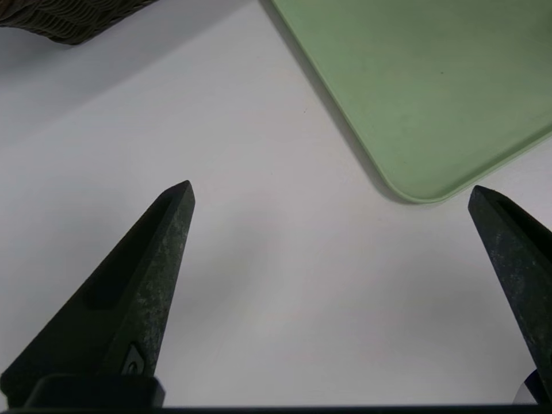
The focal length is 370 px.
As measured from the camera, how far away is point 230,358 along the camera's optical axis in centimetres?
28.5

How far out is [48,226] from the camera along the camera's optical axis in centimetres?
31.4

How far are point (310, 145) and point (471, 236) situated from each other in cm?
14.4

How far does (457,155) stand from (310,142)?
115mm

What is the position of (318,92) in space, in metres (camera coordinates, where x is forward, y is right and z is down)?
(0.302, 0.035, -0.093)

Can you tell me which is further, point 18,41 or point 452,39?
point 18,41

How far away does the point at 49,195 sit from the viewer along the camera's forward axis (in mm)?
318

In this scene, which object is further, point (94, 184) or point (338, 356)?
point (94, 184)

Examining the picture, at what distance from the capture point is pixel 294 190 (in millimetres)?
295

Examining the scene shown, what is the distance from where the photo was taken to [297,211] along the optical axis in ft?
0.959

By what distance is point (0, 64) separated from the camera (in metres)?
0.338

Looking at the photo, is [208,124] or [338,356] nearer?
[338,356]

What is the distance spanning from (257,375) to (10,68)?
0.334 meters

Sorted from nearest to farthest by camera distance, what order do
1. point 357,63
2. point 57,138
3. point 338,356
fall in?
1. point 338,356
2. point 357,63
3. point 57,138

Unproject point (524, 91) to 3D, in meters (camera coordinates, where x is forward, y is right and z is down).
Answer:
(0.280, 0.198, -0.092)

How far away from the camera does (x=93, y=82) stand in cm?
32.6

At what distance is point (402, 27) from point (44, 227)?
33.6 centimetres

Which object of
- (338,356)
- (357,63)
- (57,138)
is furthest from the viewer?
(57,138)

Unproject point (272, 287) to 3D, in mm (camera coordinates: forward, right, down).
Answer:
(287, -2, 62)

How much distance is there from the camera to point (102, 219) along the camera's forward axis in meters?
0.310

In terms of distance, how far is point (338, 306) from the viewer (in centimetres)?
28.0

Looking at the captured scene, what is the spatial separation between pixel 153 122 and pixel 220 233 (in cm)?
10.9
